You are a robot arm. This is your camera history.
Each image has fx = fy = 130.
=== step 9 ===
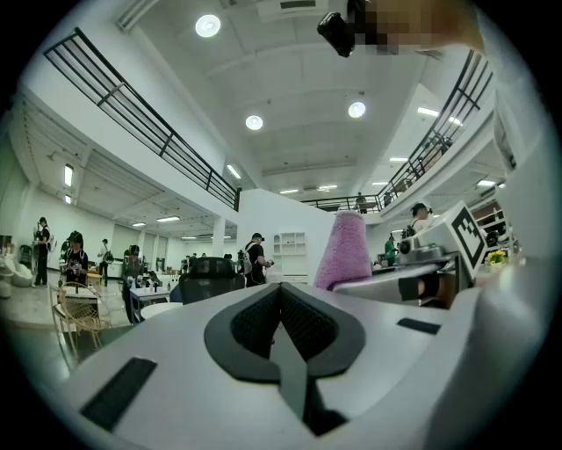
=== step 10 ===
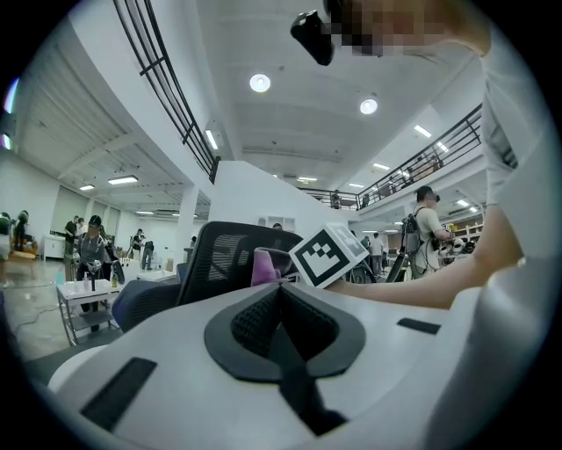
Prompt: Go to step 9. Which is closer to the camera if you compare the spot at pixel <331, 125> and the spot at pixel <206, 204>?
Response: Looking at the spot at pixel <331, 125> and the spot at pixel <206, 204>, the camera sits closer to the spot at pixel <206, 204>.

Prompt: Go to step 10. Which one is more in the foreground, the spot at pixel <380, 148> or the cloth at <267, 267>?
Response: The nearer to the camera, of the spot at pixel <380, 148> and the cloth at <267, 267>, is the cloth at <267, 267>.

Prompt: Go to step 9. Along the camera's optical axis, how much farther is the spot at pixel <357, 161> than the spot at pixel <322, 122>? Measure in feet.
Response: Compared with the spot at pixel <322, 122>, the spot at pixel <357, 161> is farther from the lens by 5.7 feet.

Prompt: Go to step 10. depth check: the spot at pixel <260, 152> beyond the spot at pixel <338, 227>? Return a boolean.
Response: true

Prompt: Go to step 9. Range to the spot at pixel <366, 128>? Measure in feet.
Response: The camera sees the spot at pixel <366, 128> at a depth of 12.7 feet.

